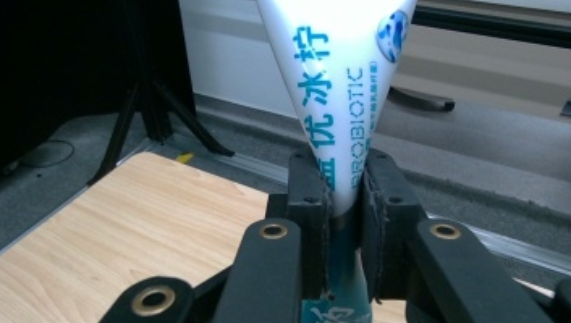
Q1. Does the gap between the lens and the white toothpaste tube at pixel (337, 63) exceed 0.04 meters?
A. No B. Yes
A1. B

Q2. Nearer to camera: the surface at (476, 25), or the surface at (432, 67)?
A. the surface at (432, 67) B. the surface at (476, 25)
A2. B

Q3. The surface at (144, 252) and the surface at (435, 47): which one is nearer to the camera?
A. the surface at (435, 47) B. the surface at (144, 252)
A3. B

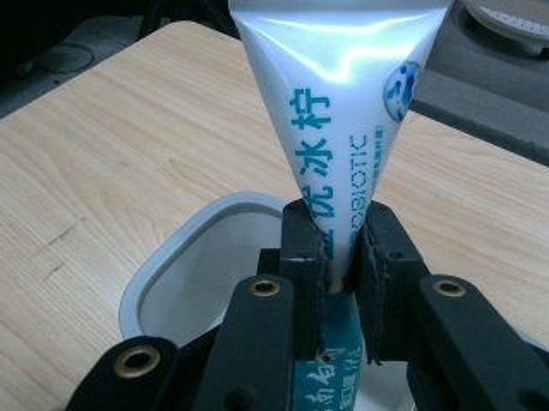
Q4. Does the gap between the lens and the white cup at pixel (187, 257) exceed 0.26 meters?
A. No B. Yes
A4. A

Q5. Nearer to camera: the surface at (534, 305), or the surface at (148, 269)?
A. the surface at (148, 269) B. the surface at (534, 305)
A5. A

Q6. The surface at (40, 71) and the surface at (205, 223): which one is nearer to the camera?
A. the surface at (205, 223) B. the surface at (40, 71)
A6. A

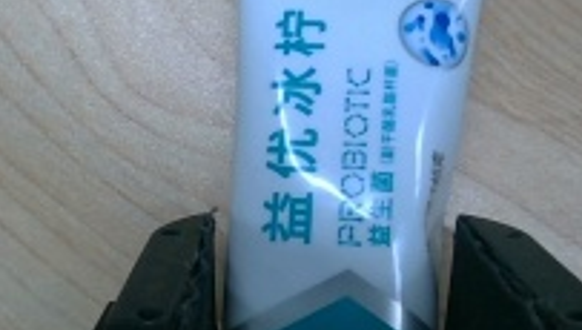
Q7. Does the gap between the lens and the flat white-and-teal probiotic sachet at pixel (348, 236) exceed 0.2 meters?
A. No B. Yes
A7. A

Q8. Nearer to camera: the surface at (219, 55), or the surface at (468, 239)?
A. the surface at (468, 239) B. the surface at (219, 55)
A8. A

Q9. The surface at (225, 15) and the surface at (394, 291): which one is nearer to the camera?
A. the surface at (394, 291) B. the surface at (225, 15)
A9. A

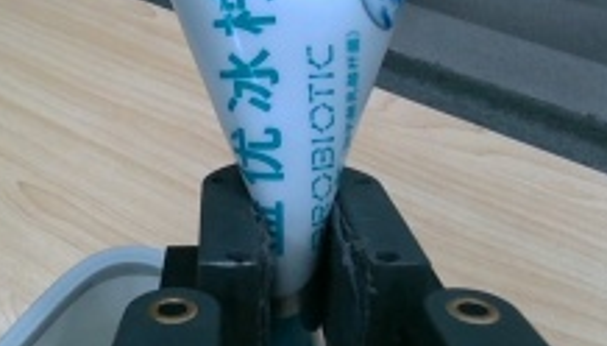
Q10. Does the gap between the lens and the surface at (185, 269) exceed 0.039 meters?
A. No B. Yes
A10. B

Q11. Nearer to camera: the white tube at pixel (285, 23), or the surface at (226, 185)?
A. the white tube at pixel (285, 23) B. the surface at (226, 185)
A11. A

Q12. The surface at (494, 216) and the surface at (240, 54): which one is nearer to the camera?
A. the surface at (240, 54) B. the surface at (494, 216)
A12. A

